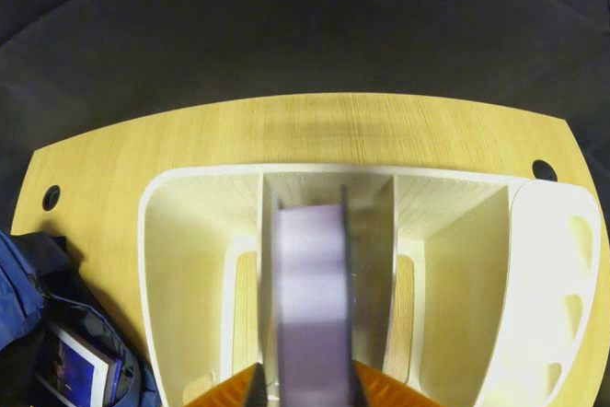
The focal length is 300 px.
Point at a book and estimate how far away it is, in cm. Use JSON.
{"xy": [308, 336], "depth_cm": 13.8}
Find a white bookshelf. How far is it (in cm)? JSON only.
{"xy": [182, 273], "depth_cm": 24.3}
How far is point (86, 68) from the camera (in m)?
0.227
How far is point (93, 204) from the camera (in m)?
0.396
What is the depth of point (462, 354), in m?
0.214
